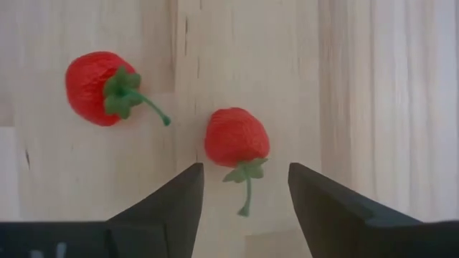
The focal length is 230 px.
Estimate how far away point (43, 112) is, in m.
0.14
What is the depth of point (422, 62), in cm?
20.7
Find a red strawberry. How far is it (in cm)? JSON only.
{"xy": [102, 79], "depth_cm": 11.6}
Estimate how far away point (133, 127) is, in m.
0.15
